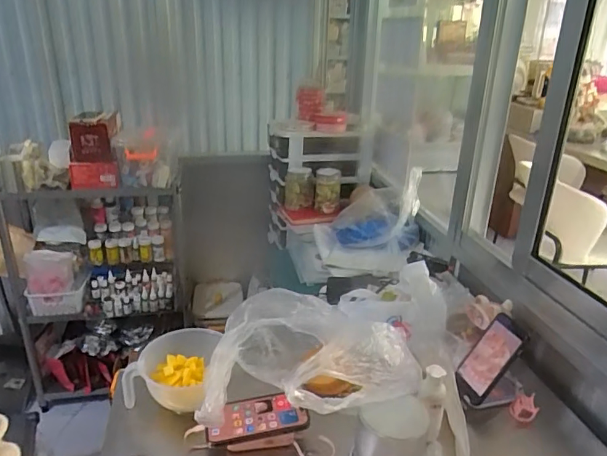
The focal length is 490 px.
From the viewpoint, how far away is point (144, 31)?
8.728 feet

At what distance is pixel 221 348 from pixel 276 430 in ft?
0.498

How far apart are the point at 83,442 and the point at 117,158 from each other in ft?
3.333

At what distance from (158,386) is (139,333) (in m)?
1.058

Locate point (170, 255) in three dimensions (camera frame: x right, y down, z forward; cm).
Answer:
(-49.1, 10.1, 178.6)

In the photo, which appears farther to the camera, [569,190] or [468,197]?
[569,190]

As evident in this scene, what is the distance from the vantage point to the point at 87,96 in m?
2.533

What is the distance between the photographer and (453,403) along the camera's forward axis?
0.786 metres

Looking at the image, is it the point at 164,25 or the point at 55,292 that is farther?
the point at 164,25

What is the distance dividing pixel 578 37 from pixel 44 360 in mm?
1848

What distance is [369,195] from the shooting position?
1476mm

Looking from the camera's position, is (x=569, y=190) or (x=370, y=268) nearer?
(x=370, y=268)

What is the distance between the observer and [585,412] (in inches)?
33.04

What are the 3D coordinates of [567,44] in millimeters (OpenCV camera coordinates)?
(423, -293, 776)

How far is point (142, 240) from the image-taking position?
5.858ft

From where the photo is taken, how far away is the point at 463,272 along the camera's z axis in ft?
4.003

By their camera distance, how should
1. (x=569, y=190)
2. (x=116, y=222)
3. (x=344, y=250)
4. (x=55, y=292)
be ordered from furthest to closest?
(x=569, y=190) > (x=116, y=222) > (x=55, y=292) > (x=344, y=250)

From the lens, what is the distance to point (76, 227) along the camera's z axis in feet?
5.677

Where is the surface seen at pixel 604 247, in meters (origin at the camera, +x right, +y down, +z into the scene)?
(1.366, 0.088, 2.199)

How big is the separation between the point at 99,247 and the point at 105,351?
0.371m

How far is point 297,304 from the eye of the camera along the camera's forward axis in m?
0.795

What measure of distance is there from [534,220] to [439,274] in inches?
10.54

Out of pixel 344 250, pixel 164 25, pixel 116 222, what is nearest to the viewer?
pixel 344 250
